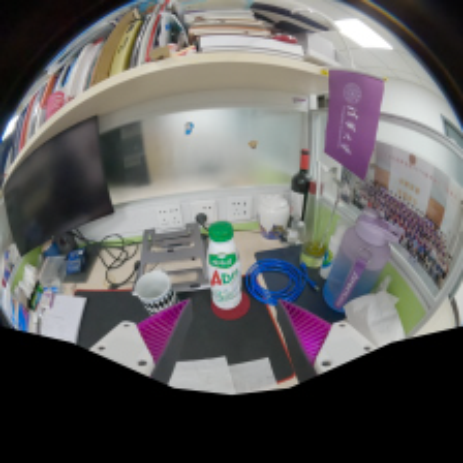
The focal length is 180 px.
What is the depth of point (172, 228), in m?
0.589
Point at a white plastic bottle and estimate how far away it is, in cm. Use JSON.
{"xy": [224, 265], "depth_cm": 28.9}
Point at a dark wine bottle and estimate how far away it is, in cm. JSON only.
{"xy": [300, 184], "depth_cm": 52.0}
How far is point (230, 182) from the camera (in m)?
0.587
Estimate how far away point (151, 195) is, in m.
0.564
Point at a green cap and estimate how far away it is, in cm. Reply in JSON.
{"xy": [220, 232], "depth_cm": 27.3}
